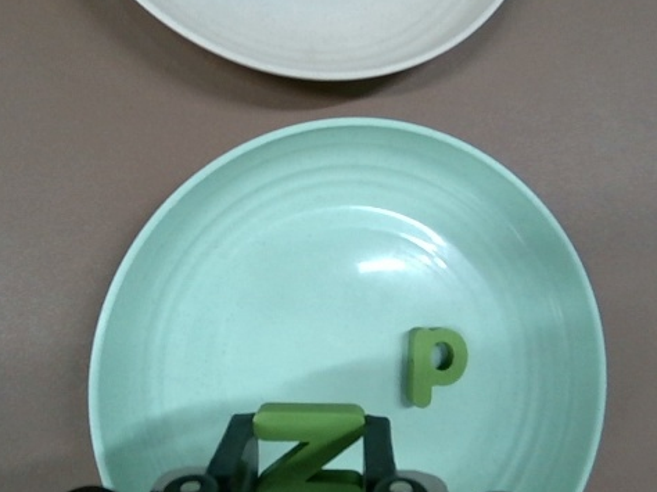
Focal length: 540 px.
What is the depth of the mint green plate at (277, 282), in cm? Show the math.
Real size: about 19.2 cm
Edges: (105, 302), (599, 328)
Size in pixels = sqrt((599 - 105)^2 + (328 - 302)^2) = 495 px
Depth = focal length * real size / size in pixels = 540 * 19.2 / 495 = 20.9 cm
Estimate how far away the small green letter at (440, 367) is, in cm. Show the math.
Real size: about 2.4 cm
Edges: (407, 366), (464, 369)
Size in pixels = sqrt((464 - 407)^2 + (369 - 366)^2) = 57 px
Depth = focal length * real size / size in pixels = 540 * 2.4 / 57 = 22.7 cm
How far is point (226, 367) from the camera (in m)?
0.210
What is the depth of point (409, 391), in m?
0.222
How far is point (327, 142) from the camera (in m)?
0.209
